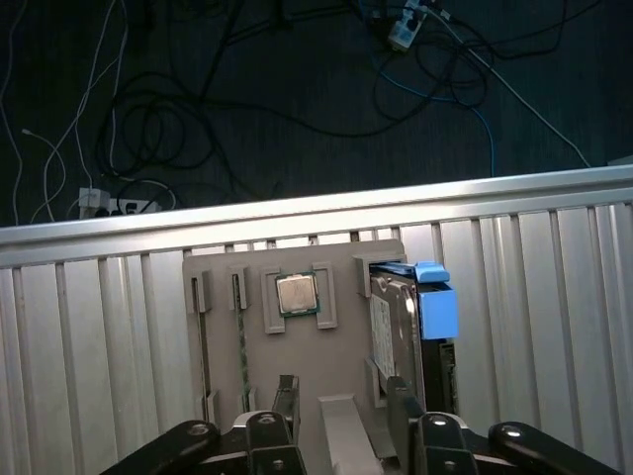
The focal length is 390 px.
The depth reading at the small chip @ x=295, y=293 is 14 inches.
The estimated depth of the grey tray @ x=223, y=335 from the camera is 14 inches.
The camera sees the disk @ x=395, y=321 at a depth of 10 inches.
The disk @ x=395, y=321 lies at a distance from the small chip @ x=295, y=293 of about 5 inches.
